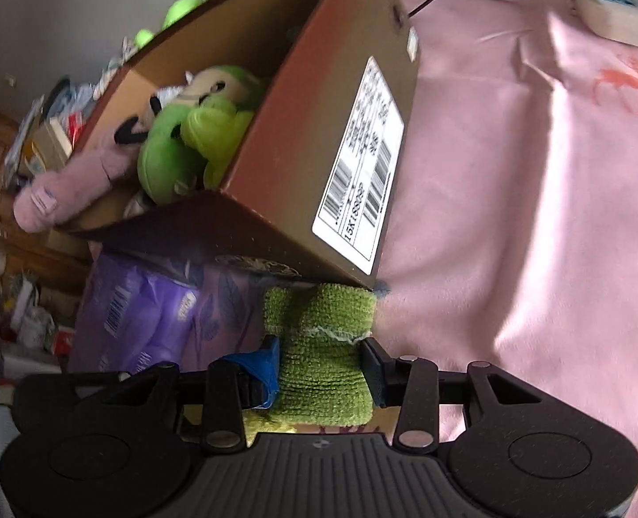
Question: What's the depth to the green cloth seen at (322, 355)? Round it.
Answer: roughly 13cm

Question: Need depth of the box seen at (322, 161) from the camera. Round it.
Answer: roughly 12cm

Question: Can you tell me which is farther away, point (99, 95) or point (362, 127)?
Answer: point (99, 95)

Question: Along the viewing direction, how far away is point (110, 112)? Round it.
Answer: roughly 30cm

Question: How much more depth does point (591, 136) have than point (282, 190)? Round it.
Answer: roughly 3cm

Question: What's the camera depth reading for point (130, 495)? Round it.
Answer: roughly 4cm

